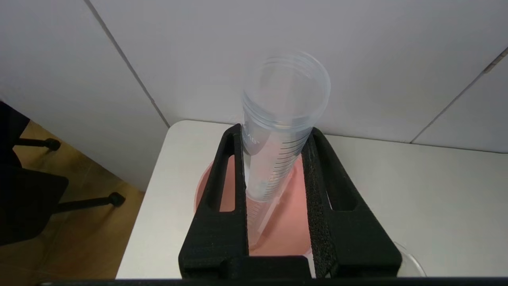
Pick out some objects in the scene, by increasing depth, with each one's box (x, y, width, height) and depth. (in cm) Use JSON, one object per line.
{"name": "clear glass", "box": [394, 242, 32, 35], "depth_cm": 31.8}
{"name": "pink plate", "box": [194, 156, 117, 100], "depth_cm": 32.4}
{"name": "black office chair", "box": [0, 102, 125, 144], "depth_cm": 70.6}

